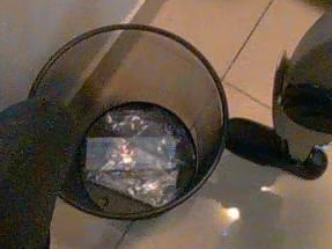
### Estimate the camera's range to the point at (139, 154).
approximately 765 millimeters

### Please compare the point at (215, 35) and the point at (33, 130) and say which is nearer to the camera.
the point at (33, 130)

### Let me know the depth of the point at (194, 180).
approximately 727 millimeters

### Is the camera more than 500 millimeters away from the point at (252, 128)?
yes

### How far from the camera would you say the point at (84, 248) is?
approximately 766 millimeters

